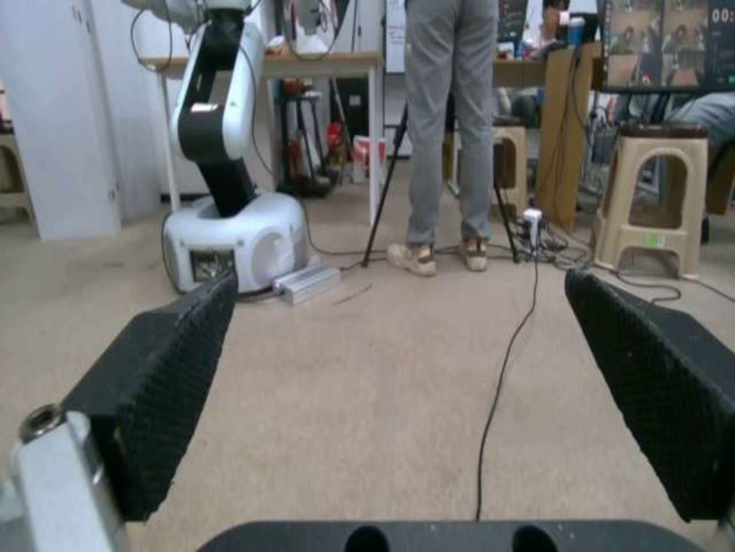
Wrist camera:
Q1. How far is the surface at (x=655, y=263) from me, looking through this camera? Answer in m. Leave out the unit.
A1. 1.48

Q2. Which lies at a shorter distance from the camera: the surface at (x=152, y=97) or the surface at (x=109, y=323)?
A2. surface at (x=109, y=323)

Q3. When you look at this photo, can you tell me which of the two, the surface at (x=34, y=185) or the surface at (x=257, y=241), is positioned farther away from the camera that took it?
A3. surface at (x=34, y=185)

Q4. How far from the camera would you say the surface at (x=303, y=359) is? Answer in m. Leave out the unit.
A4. 1.00

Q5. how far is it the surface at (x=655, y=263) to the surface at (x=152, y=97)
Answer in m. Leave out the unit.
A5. 2.59

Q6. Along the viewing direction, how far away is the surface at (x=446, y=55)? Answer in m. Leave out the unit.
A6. 1.25

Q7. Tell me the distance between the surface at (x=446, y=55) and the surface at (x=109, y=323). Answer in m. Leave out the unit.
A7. 1.28

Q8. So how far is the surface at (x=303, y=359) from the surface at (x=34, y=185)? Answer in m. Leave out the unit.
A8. 1.70

